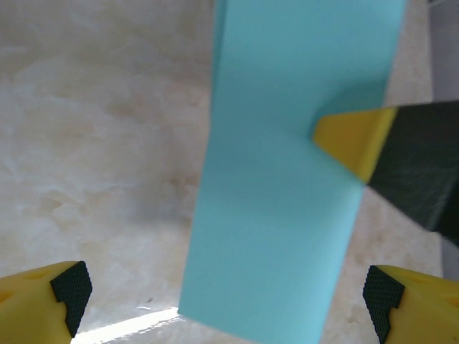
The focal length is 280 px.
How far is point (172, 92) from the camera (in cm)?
25.8
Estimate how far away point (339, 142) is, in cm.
13.5
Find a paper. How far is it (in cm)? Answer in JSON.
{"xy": [277, 206], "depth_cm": 15.5}
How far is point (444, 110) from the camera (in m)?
0.11
